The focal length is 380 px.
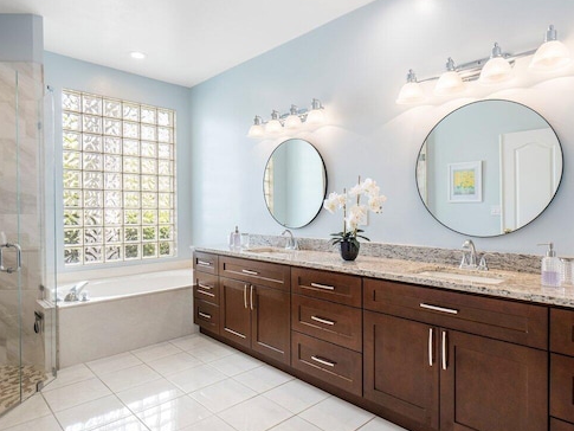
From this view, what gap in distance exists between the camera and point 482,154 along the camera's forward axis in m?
2.26

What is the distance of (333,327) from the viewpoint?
237 centimetres

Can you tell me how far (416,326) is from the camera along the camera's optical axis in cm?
194

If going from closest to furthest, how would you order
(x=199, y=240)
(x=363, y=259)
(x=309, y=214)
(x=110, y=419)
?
(x=110, y=419), (x=363, y=259), (x=309, y=214), (x=199, y=240)

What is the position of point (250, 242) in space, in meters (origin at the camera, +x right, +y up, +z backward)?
(-0.37, -0.27, -3.85)

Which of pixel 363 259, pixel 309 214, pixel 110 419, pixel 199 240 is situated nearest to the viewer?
pixel 110 419

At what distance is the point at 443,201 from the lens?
7.92 ft

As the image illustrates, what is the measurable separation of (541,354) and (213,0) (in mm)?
2937

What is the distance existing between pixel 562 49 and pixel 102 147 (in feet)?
13.2

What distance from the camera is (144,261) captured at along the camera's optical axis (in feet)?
14.4

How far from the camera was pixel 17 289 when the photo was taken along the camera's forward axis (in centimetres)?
281

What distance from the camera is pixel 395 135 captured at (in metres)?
2.66

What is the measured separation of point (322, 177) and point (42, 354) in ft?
8.22

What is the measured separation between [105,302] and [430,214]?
2637 millimetres

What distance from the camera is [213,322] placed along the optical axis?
3.43 metres

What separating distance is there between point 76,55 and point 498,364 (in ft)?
14.1

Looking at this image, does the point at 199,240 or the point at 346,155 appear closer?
the point at 346,155

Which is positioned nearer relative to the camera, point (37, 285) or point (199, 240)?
point (37, 285)

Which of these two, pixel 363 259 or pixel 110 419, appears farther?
pixel 363 259

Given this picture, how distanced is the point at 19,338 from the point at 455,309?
2.90 metres

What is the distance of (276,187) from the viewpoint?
361cm

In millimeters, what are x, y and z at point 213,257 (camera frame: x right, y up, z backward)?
(-648, -373, -3398)

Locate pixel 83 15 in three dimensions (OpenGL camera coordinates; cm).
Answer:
(-159, 156, -304)
